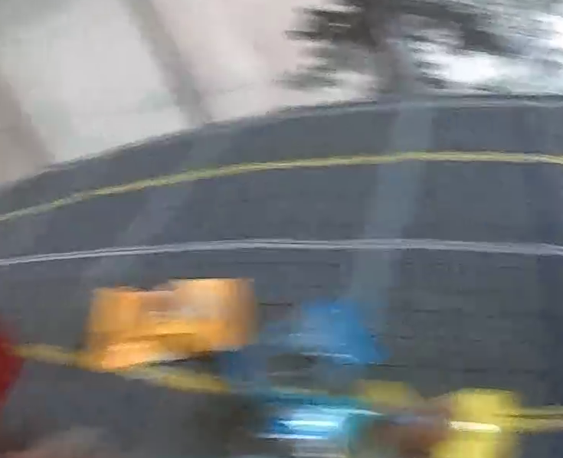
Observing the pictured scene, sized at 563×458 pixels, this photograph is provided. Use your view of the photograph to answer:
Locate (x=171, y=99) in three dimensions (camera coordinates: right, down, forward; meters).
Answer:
(-0.248, -0.320, 1.096)

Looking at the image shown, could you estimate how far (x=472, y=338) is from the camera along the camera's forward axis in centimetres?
20.2

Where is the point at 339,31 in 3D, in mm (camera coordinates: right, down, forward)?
(120, -388, 858)

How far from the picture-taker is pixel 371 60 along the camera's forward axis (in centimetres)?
87.2

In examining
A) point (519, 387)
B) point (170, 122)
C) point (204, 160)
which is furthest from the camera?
point (170, 122)

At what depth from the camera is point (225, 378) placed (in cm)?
22.5

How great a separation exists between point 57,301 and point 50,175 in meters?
0.38

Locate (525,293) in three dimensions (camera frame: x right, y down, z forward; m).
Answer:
(0.123, 0.024, 0.214)

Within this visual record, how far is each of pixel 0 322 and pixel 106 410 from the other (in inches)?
7.82

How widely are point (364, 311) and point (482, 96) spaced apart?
300mm

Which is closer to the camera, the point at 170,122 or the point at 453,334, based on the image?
the point at 453,334

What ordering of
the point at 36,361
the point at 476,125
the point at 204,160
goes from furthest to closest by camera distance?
1. the point at 204,160
2. the point at 476,125
3. the point at 36,361

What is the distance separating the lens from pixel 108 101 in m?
1.12

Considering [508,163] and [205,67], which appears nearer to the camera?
[508,163]

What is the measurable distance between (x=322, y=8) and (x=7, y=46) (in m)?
0.79

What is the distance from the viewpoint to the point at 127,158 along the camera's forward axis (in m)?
0.57

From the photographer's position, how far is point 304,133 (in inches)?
17.65

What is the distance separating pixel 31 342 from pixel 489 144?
38.1 cm

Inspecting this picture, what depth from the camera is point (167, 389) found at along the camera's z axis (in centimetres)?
23.0

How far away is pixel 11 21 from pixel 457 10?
1000 mm

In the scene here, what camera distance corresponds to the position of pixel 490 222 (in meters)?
0.27

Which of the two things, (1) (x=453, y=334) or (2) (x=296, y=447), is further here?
(1) (x=453, y=334)

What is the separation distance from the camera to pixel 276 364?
21.8cm
